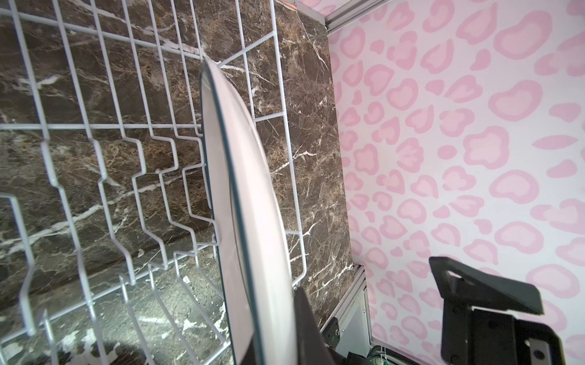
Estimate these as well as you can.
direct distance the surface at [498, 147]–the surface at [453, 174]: 9.4cm
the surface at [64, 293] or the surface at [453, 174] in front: the surface at [64, 293]
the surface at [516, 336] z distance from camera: 16.7cm
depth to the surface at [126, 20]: 22.4cm
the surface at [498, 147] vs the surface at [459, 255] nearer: the surface at [498, 147]
